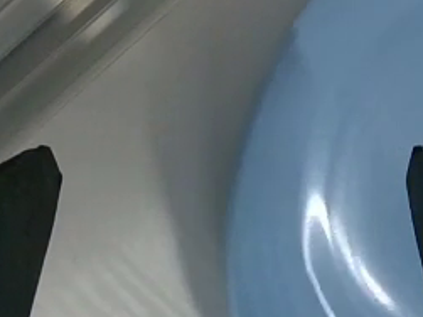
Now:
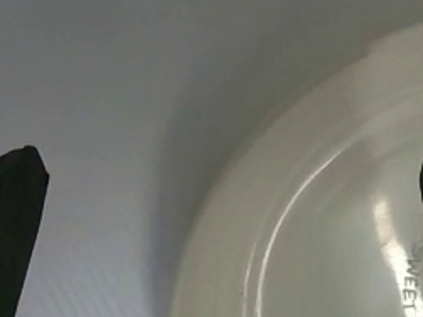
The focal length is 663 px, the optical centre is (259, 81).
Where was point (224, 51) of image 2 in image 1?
out of view
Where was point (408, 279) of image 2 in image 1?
out of view
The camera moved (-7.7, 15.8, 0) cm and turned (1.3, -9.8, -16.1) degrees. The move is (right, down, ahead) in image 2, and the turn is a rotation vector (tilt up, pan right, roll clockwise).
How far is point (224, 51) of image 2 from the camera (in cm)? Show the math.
In image 1: out of view, so can't triangulate
Depth by eye ≈ 20.0 cm
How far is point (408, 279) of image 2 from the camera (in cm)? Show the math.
In image 1: out of view, so can't triangulate
Depth by eye ≈ 21.4 cm
